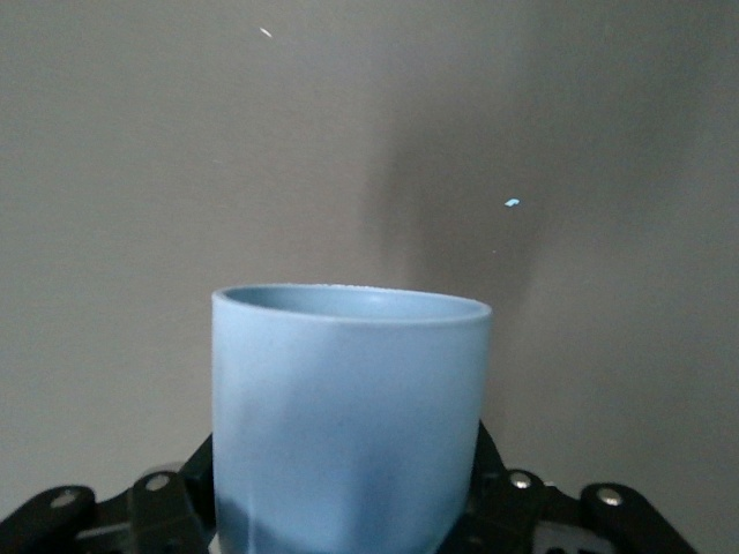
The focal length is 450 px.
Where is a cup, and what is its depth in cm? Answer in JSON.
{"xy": [348, 387], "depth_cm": 9.6}
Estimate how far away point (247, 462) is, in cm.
10.5
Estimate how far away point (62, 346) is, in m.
0.280
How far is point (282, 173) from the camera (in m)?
0.248
